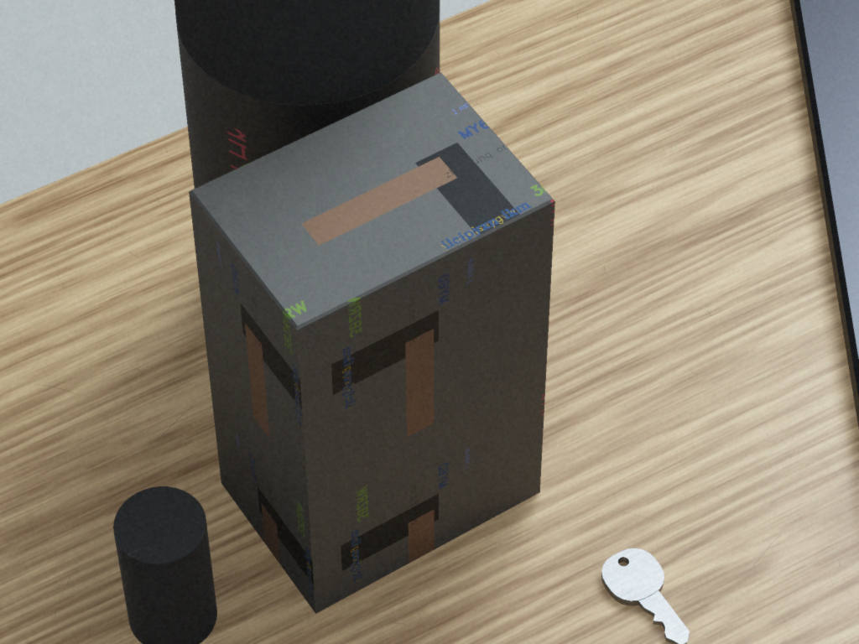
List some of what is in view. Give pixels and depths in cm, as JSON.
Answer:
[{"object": "cylinder", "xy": [166, 567], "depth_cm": 88.5}]

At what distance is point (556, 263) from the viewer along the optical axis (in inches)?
40.67

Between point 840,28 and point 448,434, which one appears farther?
point 840,28

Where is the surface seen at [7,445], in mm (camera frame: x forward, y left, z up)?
(981, 153, -45)

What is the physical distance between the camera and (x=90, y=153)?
87.79 inches

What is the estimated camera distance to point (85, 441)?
0.982m

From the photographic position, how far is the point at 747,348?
3.306 feet

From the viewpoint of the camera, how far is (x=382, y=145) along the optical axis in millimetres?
854

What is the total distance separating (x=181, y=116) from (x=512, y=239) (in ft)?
4.722

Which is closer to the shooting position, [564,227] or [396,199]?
[396,199]

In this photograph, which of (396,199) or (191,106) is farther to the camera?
(191,106)

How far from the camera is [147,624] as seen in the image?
0.915 metres

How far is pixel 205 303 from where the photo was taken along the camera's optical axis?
0.883 metres

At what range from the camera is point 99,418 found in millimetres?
989

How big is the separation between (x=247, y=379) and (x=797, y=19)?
0.333 meters

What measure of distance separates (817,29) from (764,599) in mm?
266

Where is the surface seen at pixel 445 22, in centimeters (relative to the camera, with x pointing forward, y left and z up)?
(111.2, -0.6, 12.3)

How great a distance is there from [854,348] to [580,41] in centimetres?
19.2
